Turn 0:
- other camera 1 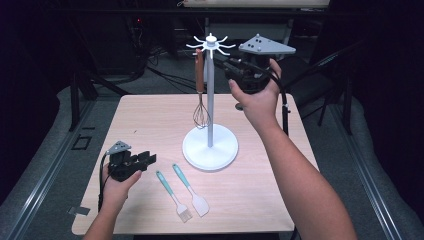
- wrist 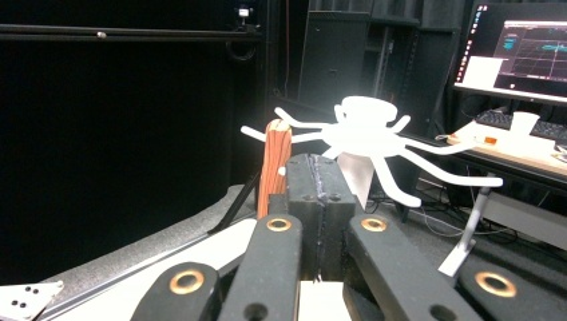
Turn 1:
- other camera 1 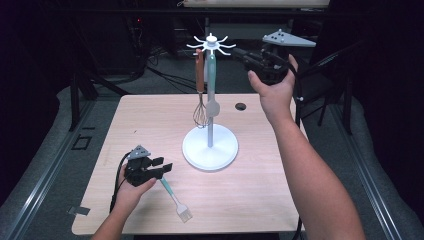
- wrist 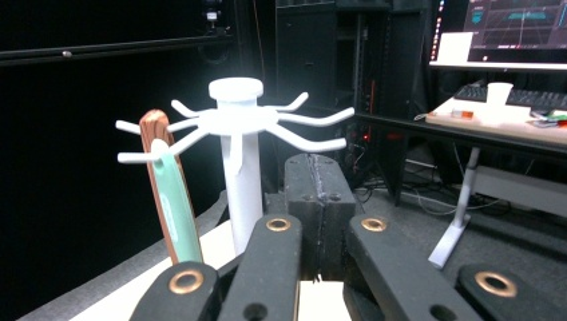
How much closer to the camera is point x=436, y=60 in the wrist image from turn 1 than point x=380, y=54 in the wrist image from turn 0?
49.1 centimetres
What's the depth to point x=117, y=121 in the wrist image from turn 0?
about 113.0 centimetres
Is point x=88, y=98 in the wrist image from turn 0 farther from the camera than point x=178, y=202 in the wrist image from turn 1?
yep
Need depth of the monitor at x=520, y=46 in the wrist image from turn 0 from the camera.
about 117.8 centimetres
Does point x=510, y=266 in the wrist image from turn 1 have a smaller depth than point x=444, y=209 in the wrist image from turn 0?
yep
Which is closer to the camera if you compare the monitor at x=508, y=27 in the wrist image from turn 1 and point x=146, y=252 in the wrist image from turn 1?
the monitor at x=508, y=27 in the wrist image from turn 1
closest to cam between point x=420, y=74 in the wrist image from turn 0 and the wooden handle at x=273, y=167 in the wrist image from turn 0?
the wooden handle at x=273, y=167 in the wrist image from turn 0
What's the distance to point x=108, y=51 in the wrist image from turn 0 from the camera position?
about 102.2 centimetres
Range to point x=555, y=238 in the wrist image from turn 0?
about 129.0 centimetres
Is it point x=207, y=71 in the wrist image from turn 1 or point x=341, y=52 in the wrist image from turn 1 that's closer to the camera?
point x=207, y=71 in the wrist image from turn 1
